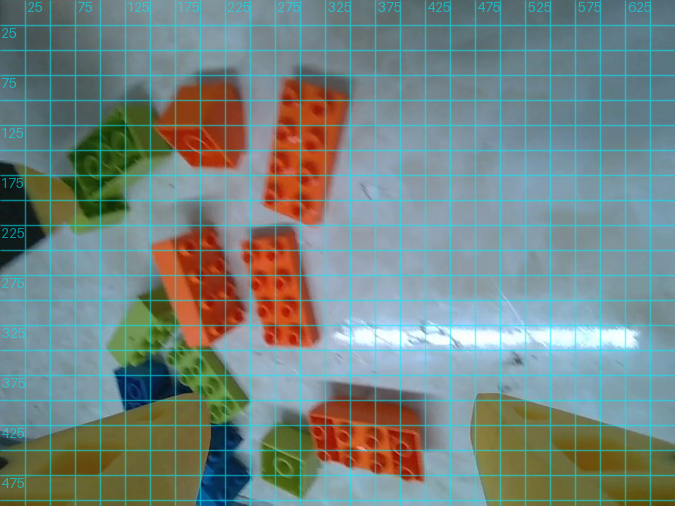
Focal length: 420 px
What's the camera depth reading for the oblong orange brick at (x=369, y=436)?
211 mm
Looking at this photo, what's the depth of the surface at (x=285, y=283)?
218 mm
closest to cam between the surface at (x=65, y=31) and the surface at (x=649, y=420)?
the surface at (x=649, y=420)
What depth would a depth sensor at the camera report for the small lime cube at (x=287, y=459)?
248 mm
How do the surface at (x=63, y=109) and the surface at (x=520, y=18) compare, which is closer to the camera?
the surface at (x=520, y=18)
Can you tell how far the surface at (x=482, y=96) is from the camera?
163 mm
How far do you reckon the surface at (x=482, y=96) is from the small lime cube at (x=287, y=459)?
221 mm
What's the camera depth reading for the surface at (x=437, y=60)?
166 mm
